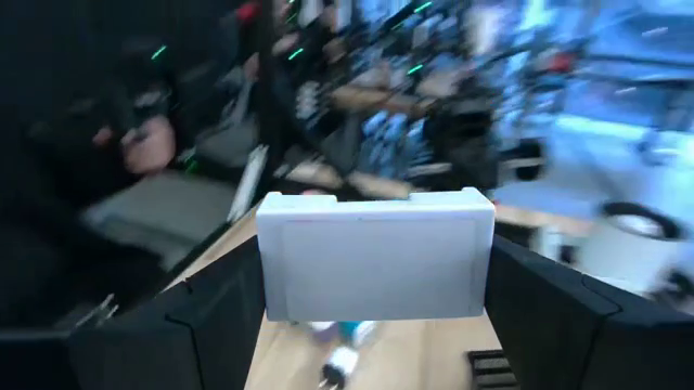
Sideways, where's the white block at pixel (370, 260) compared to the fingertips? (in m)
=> left 0.004m
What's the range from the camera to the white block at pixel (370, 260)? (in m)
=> 0.098m
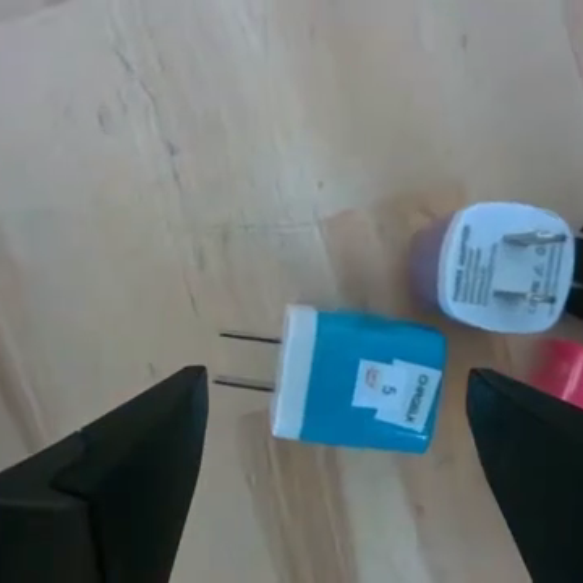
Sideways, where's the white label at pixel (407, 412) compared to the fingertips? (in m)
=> right 0.019m
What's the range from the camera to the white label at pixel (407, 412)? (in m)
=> 0.130m
